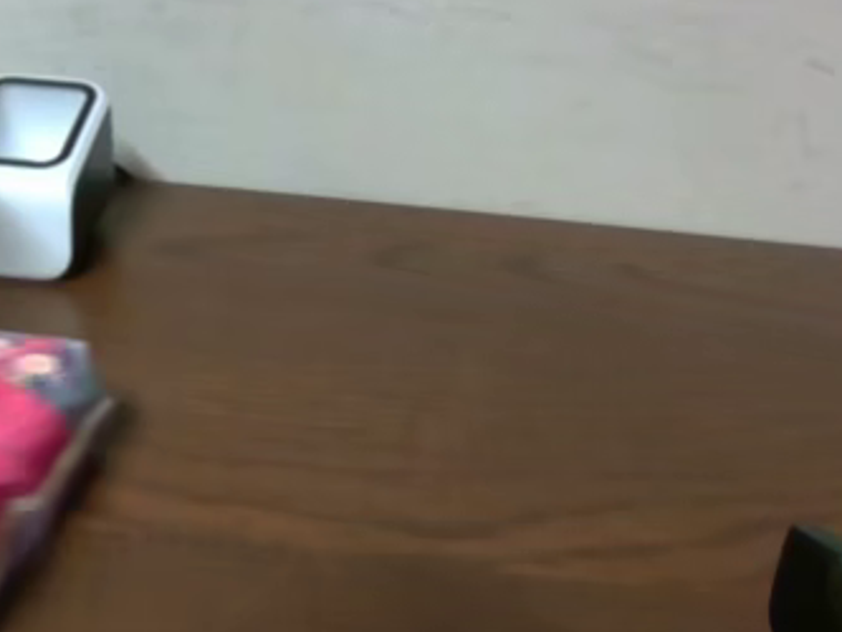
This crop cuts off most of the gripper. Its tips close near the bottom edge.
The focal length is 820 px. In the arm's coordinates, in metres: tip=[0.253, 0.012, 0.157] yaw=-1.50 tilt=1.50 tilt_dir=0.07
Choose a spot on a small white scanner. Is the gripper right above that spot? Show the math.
Small white scanner: at (21, 168)
Where the gripper would land: below the image
Error right in the image ≈ -0.179 m
Error up in the image ≈ 0.375 m
Image right, in the arm's axes = (cos(yaw), sin(yaw)) = (cos(-1.50), sin(-1.50)) = (0.071, -0.997)
Image up, in the arm's axes = (-sin(yaw), cos(yaw)) = (0.997, 0.071)
Move = error right * image right + error up * image up = -0.179 * (0.071, -0.997) + 0.375 * (0.997, 0.071) = (0.361, 0.205) m
New position = tip + move = (0.253, 0.012) + (0.361, 0.205) = (0.614, 0.217) m
Length of the move = sqrt(0.361^2 + 0.205^2) = 0.415 m
Lined up (within 0.02 m)? 0.415 >= 0.02, so no
